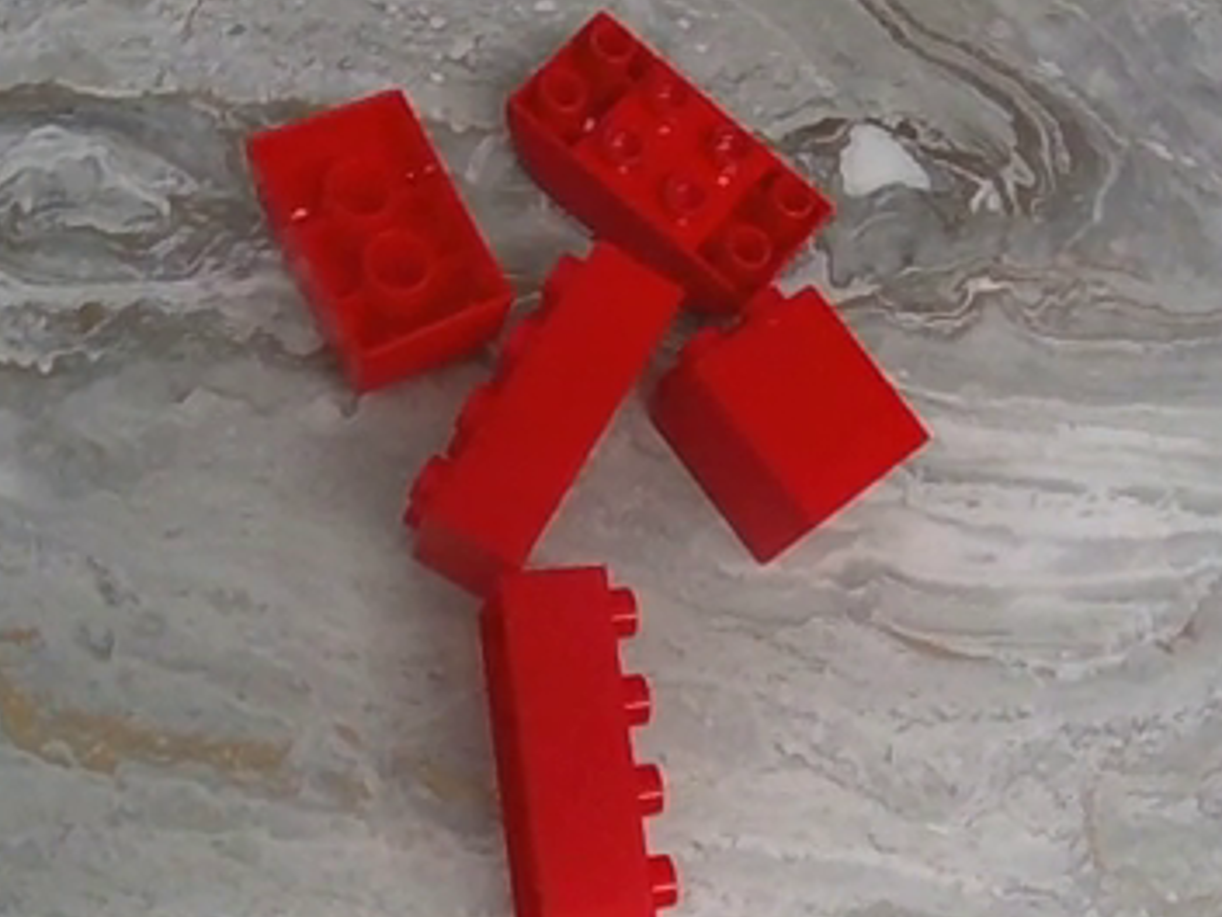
**Given a 2.3 centimetres finger opening, is the red rectangular plastic brick at pixel column 782, row 418 too wide? (yes/no)**
Yes.

**Which way, up or down in the image, would the red rectangular plastic brick at pixel column 782, row 418 have to slide to end up at the red block at pixel column 619, row 140?**
Up.

**Is the red block at pixel column 619, row 140 narrow enough to fit between gripper fingers opened all the way to 7 centimetres? (yes/no)**
Yes.

